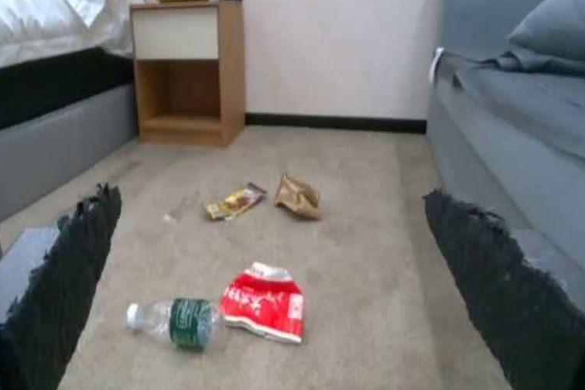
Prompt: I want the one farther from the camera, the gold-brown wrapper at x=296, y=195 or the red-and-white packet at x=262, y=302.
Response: gold-brown wrapper

